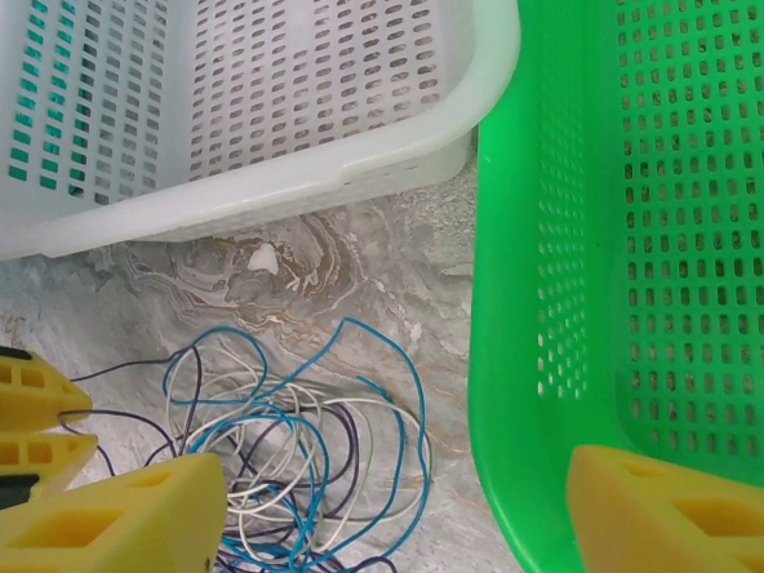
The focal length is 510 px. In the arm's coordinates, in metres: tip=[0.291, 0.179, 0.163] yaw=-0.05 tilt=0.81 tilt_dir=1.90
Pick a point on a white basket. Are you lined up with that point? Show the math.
White basket: at (172, 107)
Going straight down, the gripper lands at: (462, 461)
Gap right in the image ≈ -0.207 m
Gap up in the image ≈ 0.224 m
Image right, in the arm's axes = (cos(yaw), sin(yaw)) = (cos(-0.05), sin(-0.05)) = (0.999, -0.050)
Image up, in the arm's axes = (-sin(yaw), cos(yaw)) = (0.050, 0.999)
Move = gap right × image right + gap up × image up = -0.207 × (0.999, -0.050) + 0.224 × (0.050, 0.999) = (-0.196, 0.234) m
New position = tip + move = (0.291, 0.179) + (-0.196, 0.234) = (0.095, 0.413) m
Distance to move = √((-0.196)² + 0.234²) = 0.305 m
Lined up (within 0.02 m)? 0.305 ≥ 0.02, so no
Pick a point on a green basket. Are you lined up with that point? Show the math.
Green basket: at (636, 315)
Going straight down, the gripper lands at: (462, 461)
Gap right in the image ≈ 0.056 m
Gap up in the image ≈ 0.055 m
Image right, in the arm's axes = (cos(yaw), sin(yaw)) = (cos(-0.05), sin(-0.05)) = (0.999, -0.050)
Image up, in the arm's axes = (-sin(yaw), cos(yaw)) = (0.050, 0.999)
Move = gap right × image right + gap up × image up = 0.056 × (0.999, -0.050) + 0.055 × (0.050, 0.999) = (0.059, 0.052) m
New position = tip + move = (0.291, 0.179) + (0.059, 0.052) = (0.350, 0.231) m
Distance to move = √(0.059² + 0.052²) = 0.079 m
Lined up (within 0.02 m)? 0.079 ≥ 0.02, so no
